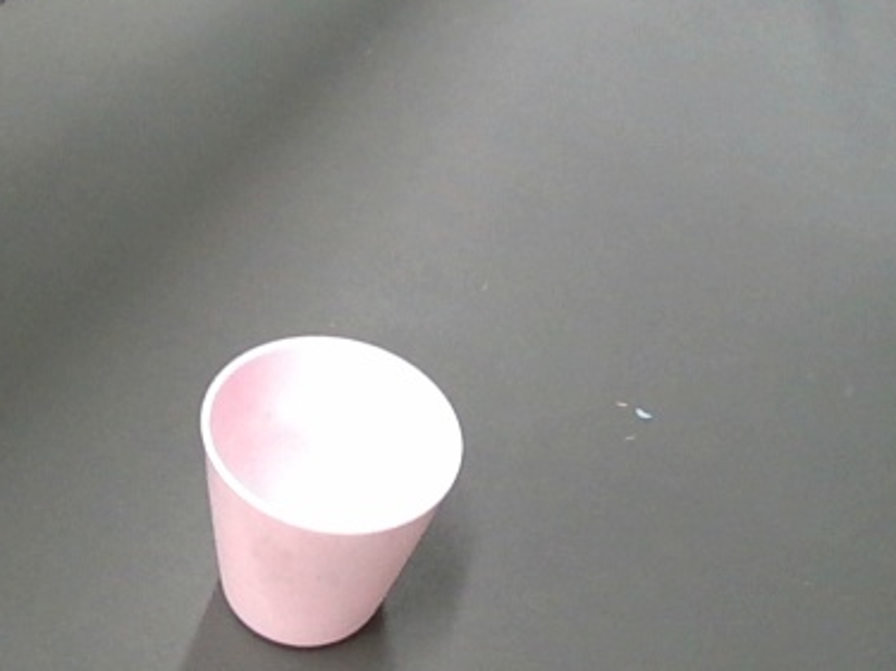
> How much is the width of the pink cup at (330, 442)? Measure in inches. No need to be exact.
3
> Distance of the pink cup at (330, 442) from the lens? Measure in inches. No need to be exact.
12
